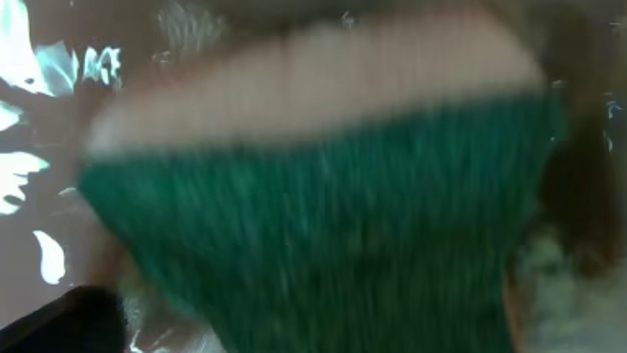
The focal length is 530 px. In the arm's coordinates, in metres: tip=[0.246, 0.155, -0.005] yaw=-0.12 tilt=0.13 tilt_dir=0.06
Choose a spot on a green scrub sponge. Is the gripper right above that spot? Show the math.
Green scrub sponge: at (330, 219)
Where the gripper would land: (374, 310)
Gap right in the picture ≈ -0.007 m
Gap up in the picture ≈ 0.027 m
Picture right, in the arm's axes = (cos(yaw), sin(yaw)) = (cos(-0.12), sin(-0.12)) = (0.993, -0.120)
Picture up, in the arm's axes = (-sin(yaw), cos(yaw)) = (0.120, 0.993)
Move = gap right × picture right + gap up × picture up = -0.007 × (0.993, -0.120) + 0.027 × (0.120, 0.993) = (-0.004, 0.028) m
Target = tip + move = (0.246, 0.155) + (-0.004, 0.028) = (0.242, 0.183) m
Distance to move = √((-0.004)² + 0.028²) = 0.028 m
Lined up (within 0.02 m)? 0.028 ≥ 0.02, so no
